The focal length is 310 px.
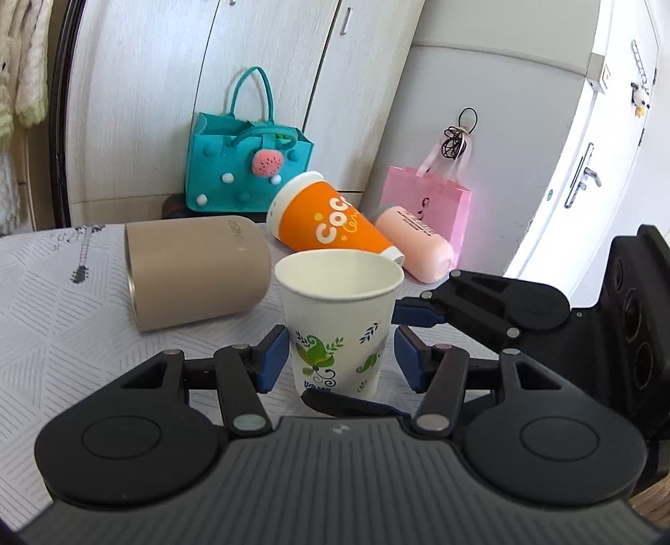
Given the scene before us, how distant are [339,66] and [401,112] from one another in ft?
1.076

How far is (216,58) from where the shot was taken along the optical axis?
64.1 cm

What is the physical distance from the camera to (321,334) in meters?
0.133

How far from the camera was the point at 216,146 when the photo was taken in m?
0.607

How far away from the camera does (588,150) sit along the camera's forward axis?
25.67 inches

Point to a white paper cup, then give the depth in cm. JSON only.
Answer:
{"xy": [339, 318], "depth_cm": 12.8}

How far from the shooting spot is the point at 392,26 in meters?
0.853

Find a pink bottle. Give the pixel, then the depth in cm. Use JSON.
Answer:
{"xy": [419, 243], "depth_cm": 36.3}

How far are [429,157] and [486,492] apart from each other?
985 mm

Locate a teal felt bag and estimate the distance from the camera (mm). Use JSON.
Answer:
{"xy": [247, 163], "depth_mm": 668}

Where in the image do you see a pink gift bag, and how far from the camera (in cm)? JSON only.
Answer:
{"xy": [435, 197], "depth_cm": 89.0}

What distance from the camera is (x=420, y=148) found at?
1024 mm

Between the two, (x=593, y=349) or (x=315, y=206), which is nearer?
(x=593, y=349)

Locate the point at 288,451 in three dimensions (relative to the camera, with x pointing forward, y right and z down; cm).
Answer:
(5.1, -0.9, 3.7)

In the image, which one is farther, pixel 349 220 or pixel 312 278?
pixel 349 220

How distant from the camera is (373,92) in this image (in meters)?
0.990

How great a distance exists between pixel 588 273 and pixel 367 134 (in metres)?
1.332

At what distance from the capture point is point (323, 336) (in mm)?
133

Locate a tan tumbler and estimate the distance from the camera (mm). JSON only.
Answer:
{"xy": [193, 273], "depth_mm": 183}

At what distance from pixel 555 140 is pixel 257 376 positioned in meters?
0.859

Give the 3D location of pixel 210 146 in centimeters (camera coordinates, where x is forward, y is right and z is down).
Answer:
(60.0, -27.2, -23.8)

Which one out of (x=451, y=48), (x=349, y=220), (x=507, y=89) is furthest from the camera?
(x=451, y=48)
